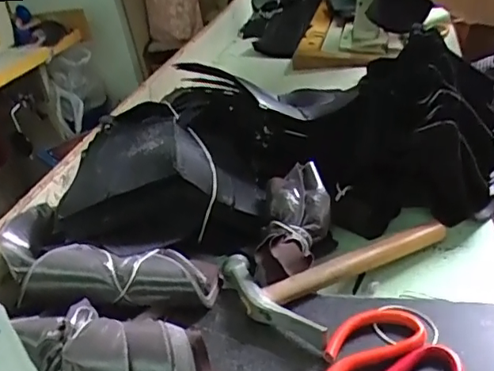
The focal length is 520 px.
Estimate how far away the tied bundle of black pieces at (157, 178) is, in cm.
56.6
